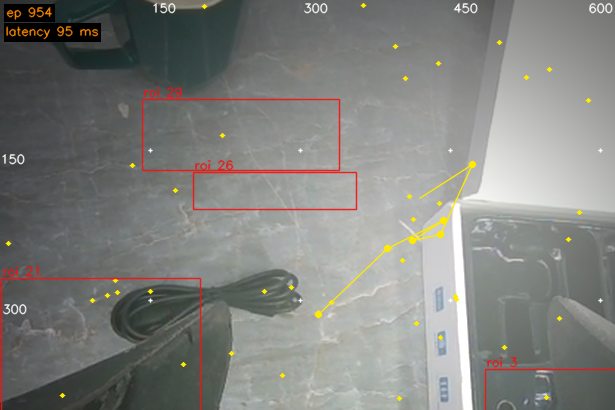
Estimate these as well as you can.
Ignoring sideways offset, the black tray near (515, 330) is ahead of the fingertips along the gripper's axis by 0.13 meters.
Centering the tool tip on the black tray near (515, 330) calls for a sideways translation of 0.08 meters right.
